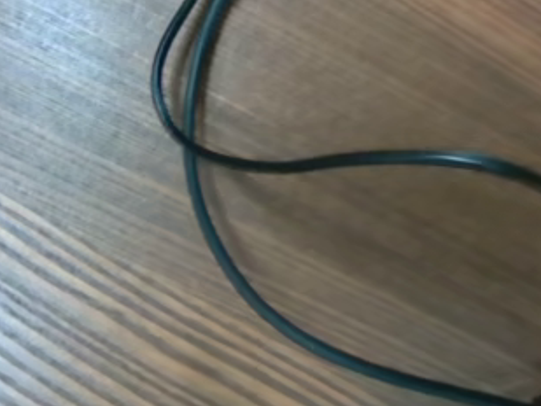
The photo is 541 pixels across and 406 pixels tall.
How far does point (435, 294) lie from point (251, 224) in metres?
0.068

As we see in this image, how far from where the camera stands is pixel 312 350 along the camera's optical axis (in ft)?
0.647

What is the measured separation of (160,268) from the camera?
7.60 inches

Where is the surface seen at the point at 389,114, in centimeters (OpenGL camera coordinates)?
(4.0, 3.0, -19.2)

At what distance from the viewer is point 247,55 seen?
0.620 ft

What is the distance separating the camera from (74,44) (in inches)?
7.33

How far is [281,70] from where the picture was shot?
0.190m

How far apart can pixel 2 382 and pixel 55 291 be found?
0.038 m

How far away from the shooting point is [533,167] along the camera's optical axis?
196mm

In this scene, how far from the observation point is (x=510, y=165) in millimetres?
195

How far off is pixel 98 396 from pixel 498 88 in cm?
17.3

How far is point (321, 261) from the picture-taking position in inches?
7.68

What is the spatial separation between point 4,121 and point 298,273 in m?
0.111

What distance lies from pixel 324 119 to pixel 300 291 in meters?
0.059

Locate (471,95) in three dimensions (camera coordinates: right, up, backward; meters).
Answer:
(0.068, 0.036, -0.193)

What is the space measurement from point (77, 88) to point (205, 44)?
1.76 inches

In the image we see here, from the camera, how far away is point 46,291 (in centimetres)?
19.2

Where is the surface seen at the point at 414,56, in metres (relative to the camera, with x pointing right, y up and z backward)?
(0.048, 0.049, -0.191)
